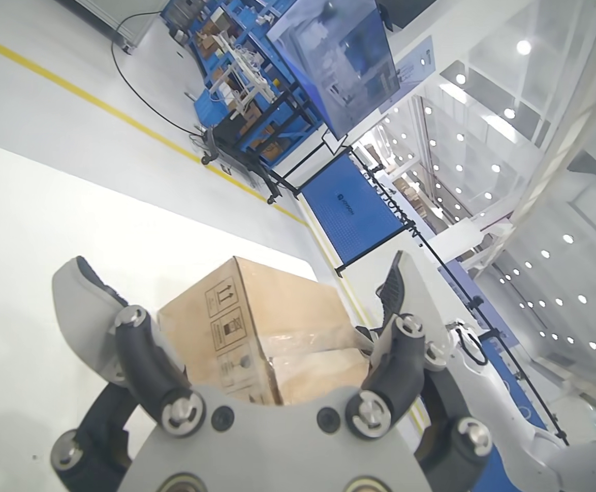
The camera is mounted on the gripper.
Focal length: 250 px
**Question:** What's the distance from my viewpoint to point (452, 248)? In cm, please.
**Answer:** 503.9

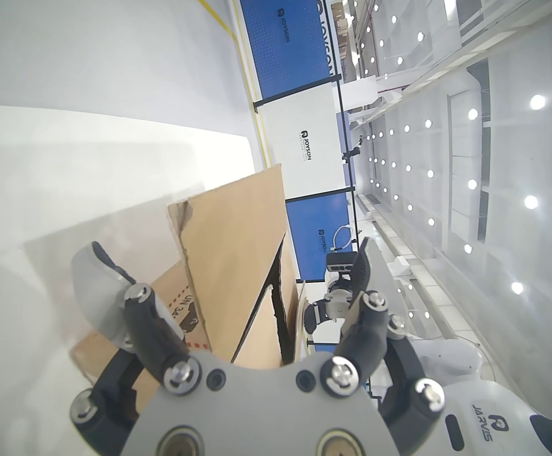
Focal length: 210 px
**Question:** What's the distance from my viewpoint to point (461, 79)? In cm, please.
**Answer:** 407.9

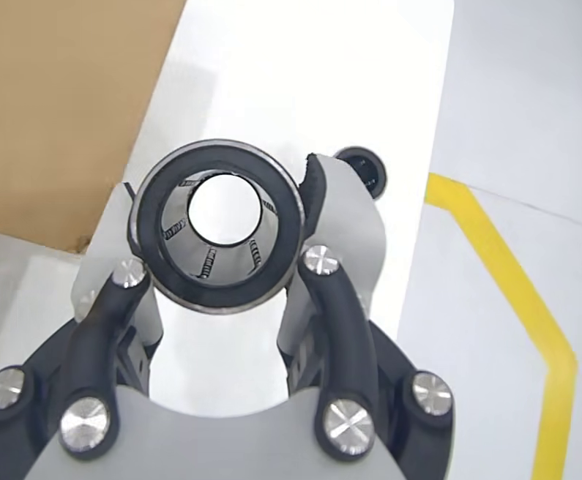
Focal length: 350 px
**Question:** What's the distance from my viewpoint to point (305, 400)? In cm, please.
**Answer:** 6.9

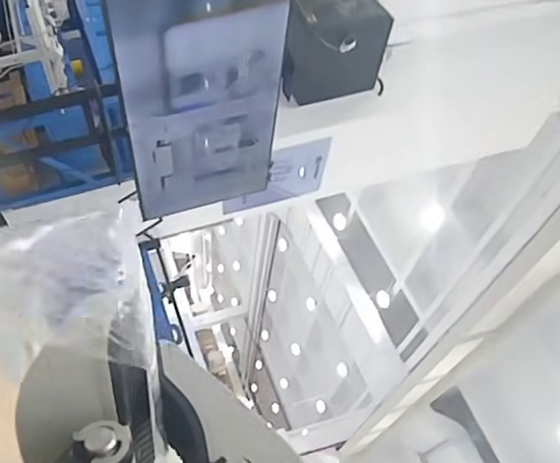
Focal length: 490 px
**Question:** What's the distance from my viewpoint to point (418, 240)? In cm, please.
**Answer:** 564.7

